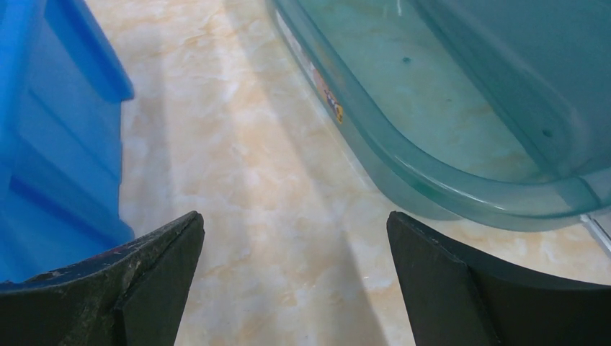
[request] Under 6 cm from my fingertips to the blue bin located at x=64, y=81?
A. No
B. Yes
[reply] A.
